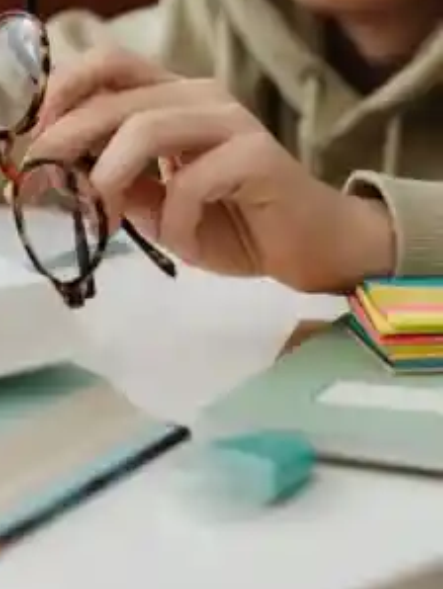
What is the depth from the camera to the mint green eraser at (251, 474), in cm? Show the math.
Opposite edges: (188, 470), (315, 453)
Physical size across the line of sight ≈ 4.6 cm
Size in the image = √((315 − 188)² + (470 − 453)²) = 128 px
Focal length ≈ 3030 px
Distance = focal length × physical size / size in the image = 3030 × 4.6 / 128 = 108.9 cm
